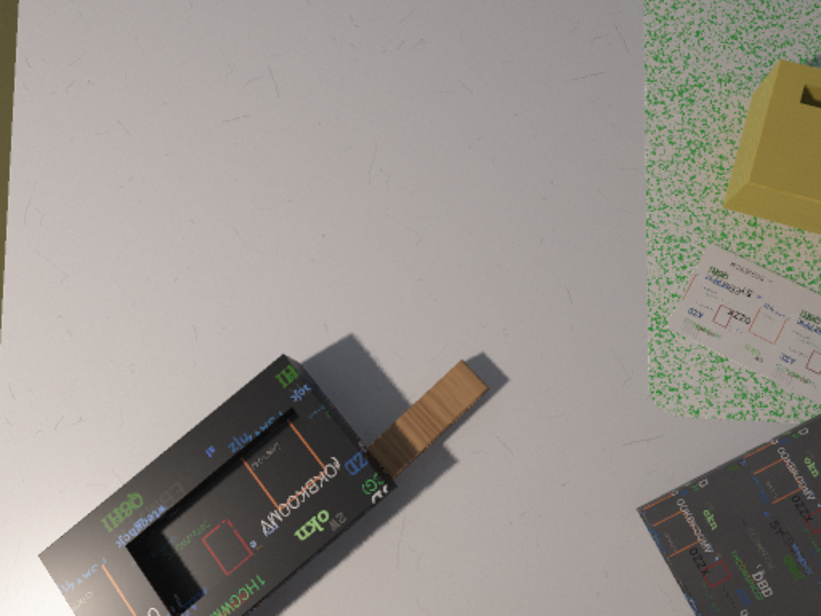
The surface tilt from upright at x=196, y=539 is 90°.
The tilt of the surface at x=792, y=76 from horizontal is 0°.
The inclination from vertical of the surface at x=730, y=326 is 90°.
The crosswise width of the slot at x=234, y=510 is 1.7 in.
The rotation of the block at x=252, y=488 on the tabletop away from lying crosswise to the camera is 40°.
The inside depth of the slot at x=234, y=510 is 0.6 in.
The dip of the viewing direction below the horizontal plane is 77°.
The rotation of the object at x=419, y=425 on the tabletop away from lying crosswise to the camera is 43°.
